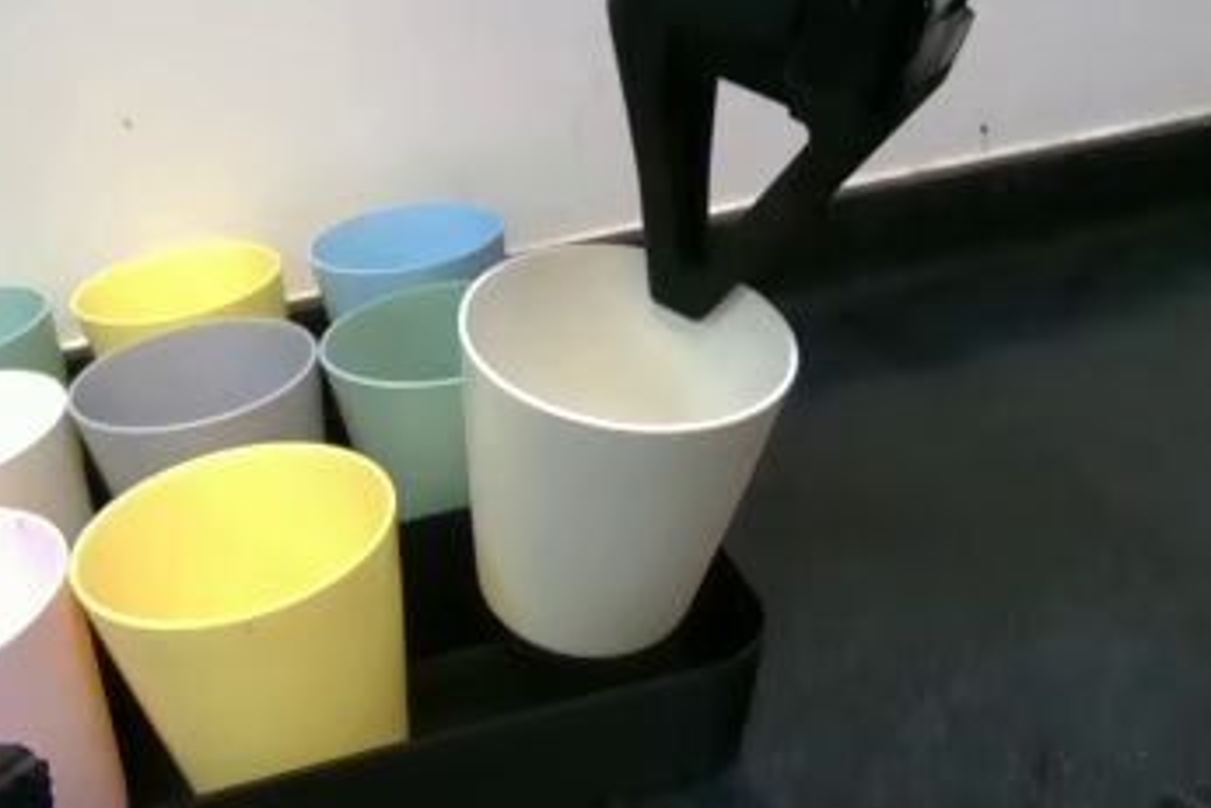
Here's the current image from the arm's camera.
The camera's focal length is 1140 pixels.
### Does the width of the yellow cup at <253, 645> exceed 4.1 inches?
nope

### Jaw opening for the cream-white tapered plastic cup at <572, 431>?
approx. 2.5 inches

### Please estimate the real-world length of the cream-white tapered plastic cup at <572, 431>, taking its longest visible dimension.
approx. 3.5 inches

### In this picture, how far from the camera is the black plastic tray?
approx. 10.6 inches

